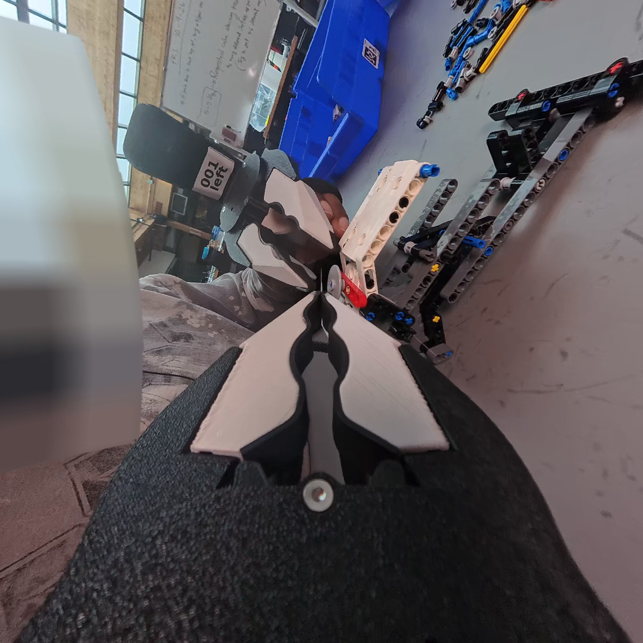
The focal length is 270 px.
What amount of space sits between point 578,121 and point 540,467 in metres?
0.169

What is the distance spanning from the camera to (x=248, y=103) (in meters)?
2.053

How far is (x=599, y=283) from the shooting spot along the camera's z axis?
119 mm

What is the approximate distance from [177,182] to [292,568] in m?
0.267

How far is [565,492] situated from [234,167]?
31.5 centimetres

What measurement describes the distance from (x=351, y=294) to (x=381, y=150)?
296 mm

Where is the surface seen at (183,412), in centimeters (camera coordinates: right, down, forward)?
(-3.7, 2.4, 7.2)

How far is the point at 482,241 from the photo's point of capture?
14.3 cm

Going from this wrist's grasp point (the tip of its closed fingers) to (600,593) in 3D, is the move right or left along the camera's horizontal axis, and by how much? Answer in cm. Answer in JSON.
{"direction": "right", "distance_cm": 9.9}

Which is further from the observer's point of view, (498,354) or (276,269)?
(276,269)

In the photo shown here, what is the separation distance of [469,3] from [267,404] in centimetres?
40.4

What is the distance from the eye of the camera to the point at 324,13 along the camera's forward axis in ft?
1.554

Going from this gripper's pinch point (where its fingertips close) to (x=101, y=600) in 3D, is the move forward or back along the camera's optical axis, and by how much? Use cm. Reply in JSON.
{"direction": "back", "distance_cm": 11.3}

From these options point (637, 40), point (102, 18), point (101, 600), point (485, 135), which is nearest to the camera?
point (101, 600)

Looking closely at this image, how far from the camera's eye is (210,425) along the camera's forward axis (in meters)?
0.069

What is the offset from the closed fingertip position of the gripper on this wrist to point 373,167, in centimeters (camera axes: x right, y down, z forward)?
(7.0, -19.1, 20.9)

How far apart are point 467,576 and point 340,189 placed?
1.617 ft

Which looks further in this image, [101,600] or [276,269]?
[276,269]

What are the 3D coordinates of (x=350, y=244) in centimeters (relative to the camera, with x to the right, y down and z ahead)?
(1.7, -4.4, 15.6)

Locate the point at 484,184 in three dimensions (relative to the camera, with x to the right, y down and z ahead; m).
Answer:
(0.085, -0.072, 0.141)

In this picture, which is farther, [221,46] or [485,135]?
[221,46]

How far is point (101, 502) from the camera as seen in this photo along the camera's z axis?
5.4 cm

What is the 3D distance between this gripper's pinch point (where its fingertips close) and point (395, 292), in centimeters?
5.3

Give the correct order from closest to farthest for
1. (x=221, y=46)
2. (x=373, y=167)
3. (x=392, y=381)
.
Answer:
(x=392, y=381)
(x=373, y=167)
(x=221, y=46)

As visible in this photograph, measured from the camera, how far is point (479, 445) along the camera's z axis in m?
0.064

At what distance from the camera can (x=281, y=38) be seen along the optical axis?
2.248 meters

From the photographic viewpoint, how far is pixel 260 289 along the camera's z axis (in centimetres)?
43.9
